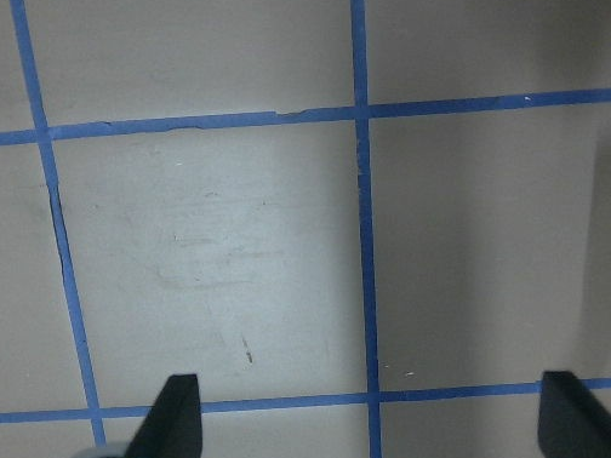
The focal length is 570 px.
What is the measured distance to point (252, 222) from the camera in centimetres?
44.5

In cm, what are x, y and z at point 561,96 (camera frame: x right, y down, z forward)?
(18.9, -9.8, 41.3)

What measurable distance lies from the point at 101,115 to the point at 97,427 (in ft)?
0.869

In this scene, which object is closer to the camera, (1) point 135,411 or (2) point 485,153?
(2) point 485,153

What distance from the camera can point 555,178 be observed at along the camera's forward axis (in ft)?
1.403

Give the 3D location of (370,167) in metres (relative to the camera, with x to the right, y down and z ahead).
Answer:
(0.049, -0.047, 0.431)

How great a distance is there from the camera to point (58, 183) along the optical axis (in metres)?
0.443

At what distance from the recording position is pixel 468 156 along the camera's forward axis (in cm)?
42.6

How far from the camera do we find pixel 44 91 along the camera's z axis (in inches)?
16.83

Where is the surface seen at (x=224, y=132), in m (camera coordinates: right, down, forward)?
(-0.060, -0.072, 0.430)

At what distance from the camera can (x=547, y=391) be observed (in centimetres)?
13.8

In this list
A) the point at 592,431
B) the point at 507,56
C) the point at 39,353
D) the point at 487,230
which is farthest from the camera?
the point at 39,353

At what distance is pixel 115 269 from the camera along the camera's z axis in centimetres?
45.9

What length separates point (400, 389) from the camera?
474 mm

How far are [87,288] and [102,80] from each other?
0.164 metres

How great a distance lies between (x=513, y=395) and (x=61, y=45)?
0.450 meters

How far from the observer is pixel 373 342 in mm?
465

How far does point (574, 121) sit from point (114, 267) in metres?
0.372

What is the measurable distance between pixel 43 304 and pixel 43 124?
0.145m

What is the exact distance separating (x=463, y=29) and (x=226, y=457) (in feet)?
1.313

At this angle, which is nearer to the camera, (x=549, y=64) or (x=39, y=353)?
(x=549, y=64)

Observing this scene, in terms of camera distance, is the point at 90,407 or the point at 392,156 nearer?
the point at 392,156

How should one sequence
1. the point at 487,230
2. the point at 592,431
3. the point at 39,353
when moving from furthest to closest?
the point at 39,353 → the point at 487,230 → the point at 592,431
